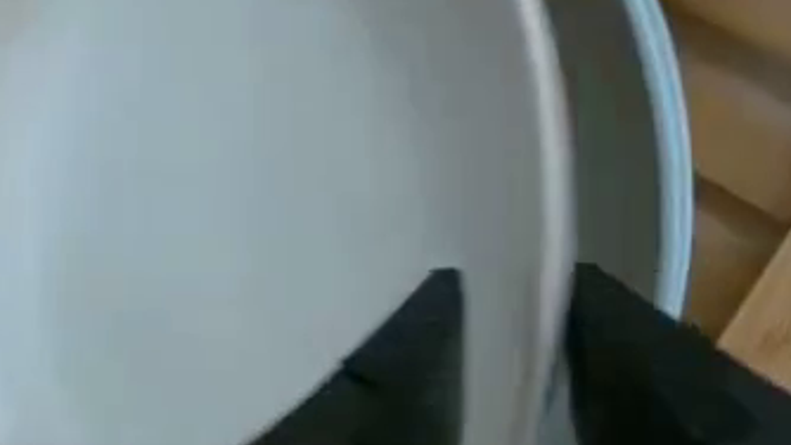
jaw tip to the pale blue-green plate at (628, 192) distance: 5 cm
